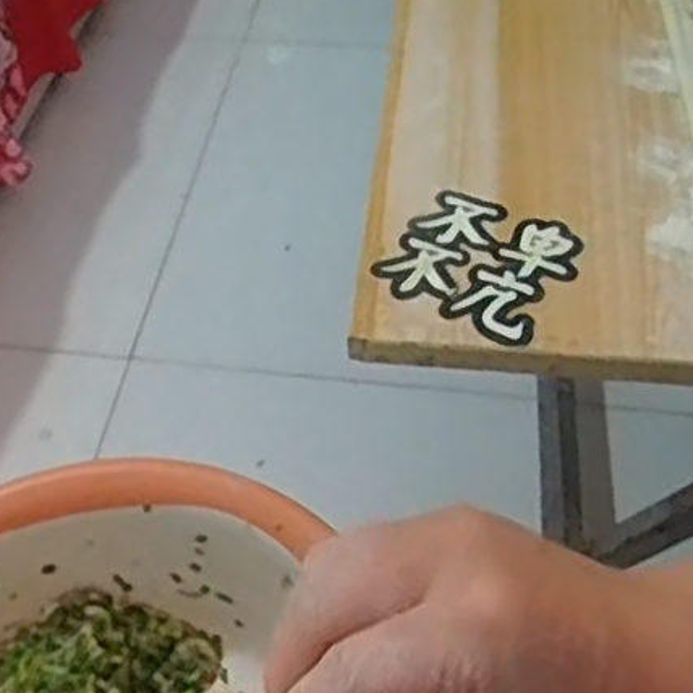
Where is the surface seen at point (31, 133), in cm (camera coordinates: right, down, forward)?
(-40.0, -26.9, 122.7)

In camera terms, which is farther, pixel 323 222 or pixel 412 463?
pixel 323 222

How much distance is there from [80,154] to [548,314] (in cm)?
96.5

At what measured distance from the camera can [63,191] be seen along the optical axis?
122.1 cm

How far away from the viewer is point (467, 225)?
0.459 m

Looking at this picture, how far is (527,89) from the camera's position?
518 millimetres

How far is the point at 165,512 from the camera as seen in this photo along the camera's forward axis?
52.5cm

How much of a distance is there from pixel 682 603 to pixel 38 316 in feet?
3.137

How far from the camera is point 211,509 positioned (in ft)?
1.693

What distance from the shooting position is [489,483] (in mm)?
944

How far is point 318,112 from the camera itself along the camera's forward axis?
133.2cm

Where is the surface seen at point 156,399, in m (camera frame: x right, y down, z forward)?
(-0.198, 0.052, 1.049)

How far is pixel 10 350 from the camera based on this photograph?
3.677 feet

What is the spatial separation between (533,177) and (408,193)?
60 mm

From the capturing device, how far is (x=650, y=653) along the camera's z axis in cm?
28.8

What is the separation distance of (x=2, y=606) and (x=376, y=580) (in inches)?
12.60

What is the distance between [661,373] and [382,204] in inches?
5.62

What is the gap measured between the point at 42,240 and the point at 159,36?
1.539 feet

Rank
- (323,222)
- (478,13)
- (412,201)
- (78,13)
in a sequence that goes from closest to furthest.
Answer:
(412,201), (478,13), (323,222), (78,13)

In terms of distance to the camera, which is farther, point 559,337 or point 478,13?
point 478,13

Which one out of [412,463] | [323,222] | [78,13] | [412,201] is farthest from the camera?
[78,13]

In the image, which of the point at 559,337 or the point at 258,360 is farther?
the point at 258,360

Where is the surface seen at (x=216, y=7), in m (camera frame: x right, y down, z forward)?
(-0.218, -0.565, 1.595)
